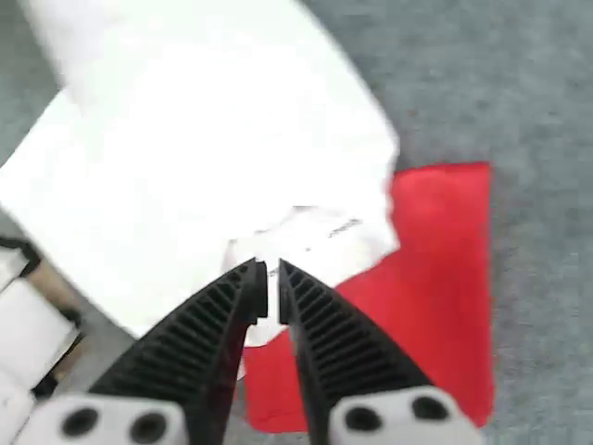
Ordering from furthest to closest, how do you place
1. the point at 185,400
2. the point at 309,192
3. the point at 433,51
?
the point at 309,192, the point at 433,51, the point at 185,400

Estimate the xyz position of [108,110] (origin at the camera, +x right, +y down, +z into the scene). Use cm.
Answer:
(-8.5, -5.0, 19.7)

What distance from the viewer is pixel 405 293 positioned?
0.230 meters

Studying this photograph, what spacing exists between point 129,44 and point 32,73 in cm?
5.1

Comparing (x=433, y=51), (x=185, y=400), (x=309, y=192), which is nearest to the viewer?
(x=185, y=400)

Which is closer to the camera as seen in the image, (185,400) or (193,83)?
(185,400)

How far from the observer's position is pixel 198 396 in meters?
0.081

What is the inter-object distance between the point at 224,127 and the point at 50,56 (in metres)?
0.083

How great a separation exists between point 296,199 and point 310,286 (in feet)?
0.318

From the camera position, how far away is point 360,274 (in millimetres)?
226

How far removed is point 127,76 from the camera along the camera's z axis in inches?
7.48

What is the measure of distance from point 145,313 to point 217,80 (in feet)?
0.470

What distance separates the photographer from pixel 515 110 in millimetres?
197

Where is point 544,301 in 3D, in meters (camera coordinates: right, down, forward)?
(0.149, 0.050, 0.249)

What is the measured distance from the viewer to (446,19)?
180 millimetres

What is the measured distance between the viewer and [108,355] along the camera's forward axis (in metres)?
0.275

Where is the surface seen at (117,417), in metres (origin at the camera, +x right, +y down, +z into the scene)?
(-0.030, 0.034, 0.072)

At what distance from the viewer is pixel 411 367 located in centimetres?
8.8

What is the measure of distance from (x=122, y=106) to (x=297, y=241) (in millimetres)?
107

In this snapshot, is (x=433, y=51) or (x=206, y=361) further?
(x=433, y=51)

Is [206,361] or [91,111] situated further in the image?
[91,111]

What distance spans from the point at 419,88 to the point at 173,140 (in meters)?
0.117

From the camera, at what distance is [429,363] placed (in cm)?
24.9
